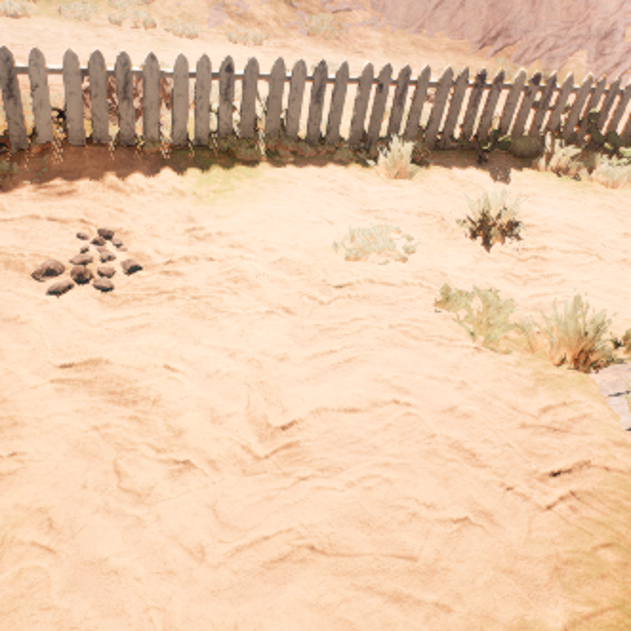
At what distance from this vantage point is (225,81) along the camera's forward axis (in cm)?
613

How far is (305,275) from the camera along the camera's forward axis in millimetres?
4625

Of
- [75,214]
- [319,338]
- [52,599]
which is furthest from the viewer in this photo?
[75,214]

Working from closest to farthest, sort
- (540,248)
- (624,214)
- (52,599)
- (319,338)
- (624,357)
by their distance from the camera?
(52,599) < (319,338) < (624,357) < (540,248) < (624,214)

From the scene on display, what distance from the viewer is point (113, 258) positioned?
468 cm

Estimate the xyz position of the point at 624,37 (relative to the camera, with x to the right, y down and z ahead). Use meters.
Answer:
(5.60, -5.04, 11.85)

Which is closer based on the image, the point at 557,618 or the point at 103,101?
the point at 557,618

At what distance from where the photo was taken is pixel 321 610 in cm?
258

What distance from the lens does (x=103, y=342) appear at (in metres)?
3.89

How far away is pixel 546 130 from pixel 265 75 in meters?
3.81

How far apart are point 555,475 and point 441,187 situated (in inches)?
155

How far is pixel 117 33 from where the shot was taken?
10.2 m

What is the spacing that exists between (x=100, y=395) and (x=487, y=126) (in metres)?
6.01

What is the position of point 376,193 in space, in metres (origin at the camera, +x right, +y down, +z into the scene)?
(0.57, -1.16, 6.06)

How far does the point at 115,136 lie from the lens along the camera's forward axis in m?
6.02

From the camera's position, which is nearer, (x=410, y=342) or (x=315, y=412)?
(x=315, y=412)

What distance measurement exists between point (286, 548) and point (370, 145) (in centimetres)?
525

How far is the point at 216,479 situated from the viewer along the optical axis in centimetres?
312

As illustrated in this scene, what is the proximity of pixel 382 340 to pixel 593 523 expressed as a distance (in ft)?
5.28

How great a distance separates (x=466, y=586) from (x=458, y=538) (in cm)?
24

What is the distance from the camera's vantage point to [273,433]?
3.40m

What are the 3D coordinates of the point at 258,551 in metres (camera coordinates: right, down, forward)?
(-0.27, 1.09, 2.73)

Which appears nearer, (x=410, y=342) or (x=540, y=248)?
(x=410, y=342)
